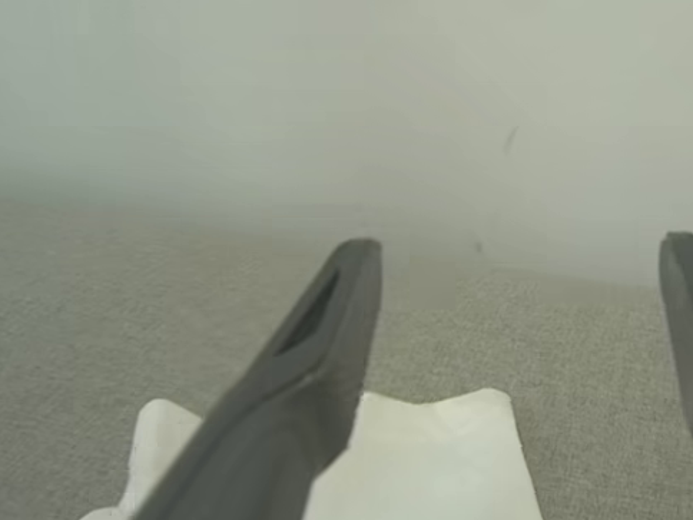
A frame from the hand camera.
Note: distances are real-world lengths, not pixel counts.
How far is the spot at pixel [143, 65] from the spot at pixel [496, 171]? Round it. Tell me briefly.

I'd say 0.28 meters.

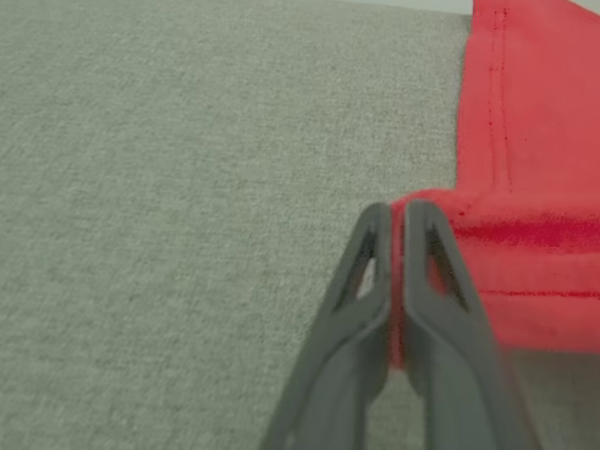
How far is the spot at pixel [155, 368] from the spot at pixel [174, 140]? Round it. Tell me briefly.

I'd say 0.09 meters.

